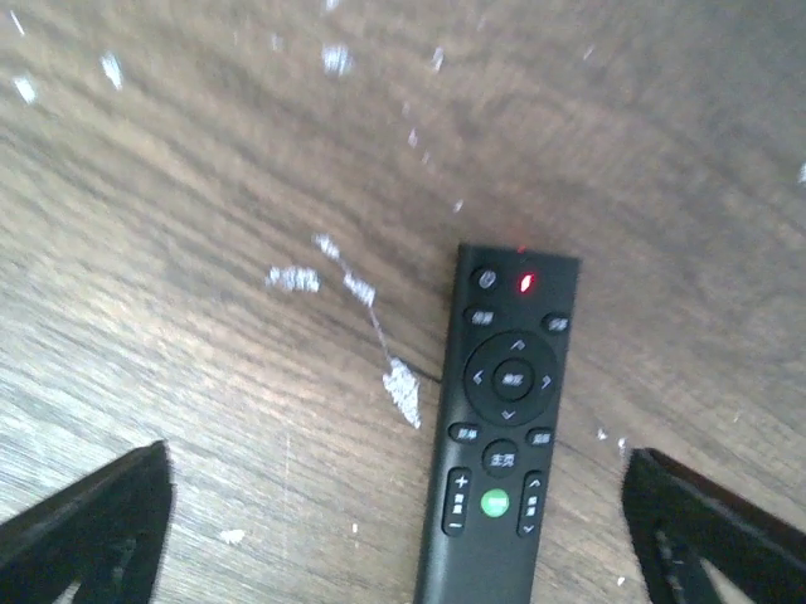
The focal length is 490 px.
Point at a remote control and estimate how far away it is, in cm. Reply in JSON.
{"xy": [513, 295], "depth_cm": 14.8}
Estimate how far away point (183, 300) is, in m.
0.147
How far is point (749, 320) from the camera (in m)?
0.179
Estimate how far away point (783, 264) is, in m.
0.179
